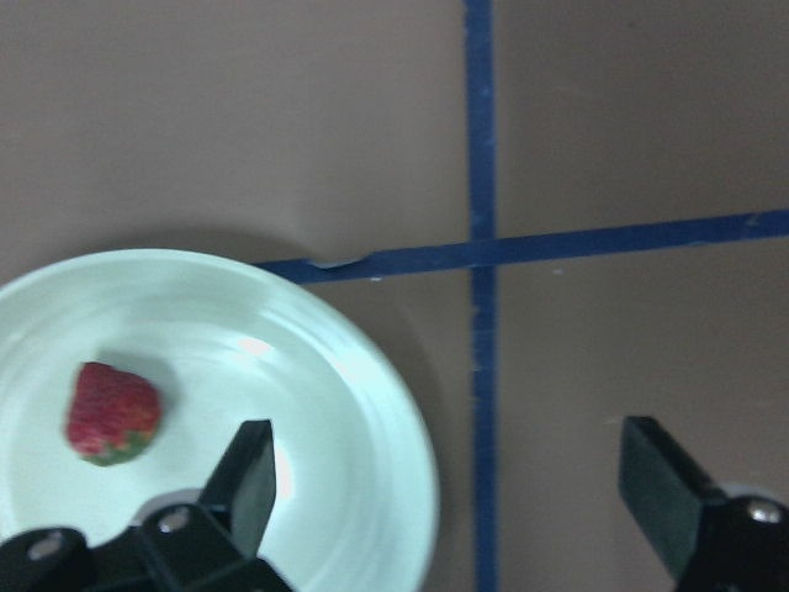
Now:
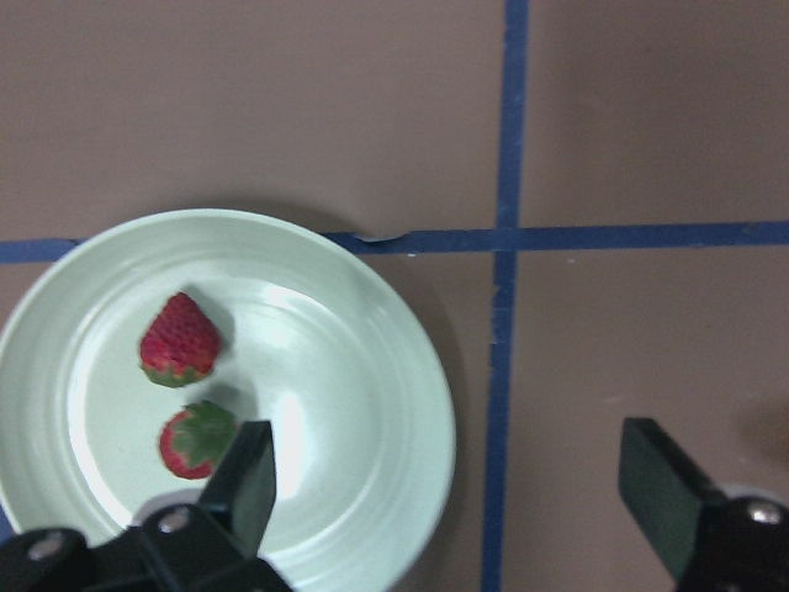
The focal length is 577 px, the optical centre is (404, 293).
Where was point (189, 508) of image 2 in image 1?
on the gripper
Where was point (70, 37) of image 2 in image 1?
[35, 60]
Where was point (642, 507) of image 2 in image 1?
on the gripper
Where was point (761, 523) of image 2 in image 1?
on the gripper
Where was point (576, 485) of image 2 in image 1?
hidden
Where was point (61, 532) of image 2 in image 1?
on the gripper
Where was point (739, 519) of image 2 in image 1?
on the gripper
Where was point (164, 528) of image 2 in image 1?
on the gripper
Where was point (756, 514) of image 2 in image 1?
on the gripper
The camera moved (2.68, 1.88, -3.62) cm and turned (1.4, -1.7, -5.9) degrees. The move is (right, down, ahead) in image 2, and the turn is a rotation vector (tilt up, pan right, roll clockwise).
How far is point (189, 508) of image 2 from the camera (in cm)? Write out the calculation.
Same point in image 1: it moves with the camera, so can't triangulate
Depth by eye ≈ 10.5 cm
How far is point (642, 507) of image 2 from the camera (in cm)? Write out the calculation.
Same point in image 1: it moves with the camera, so can't triangulate
Depth by eye ≈ 13.0 cm
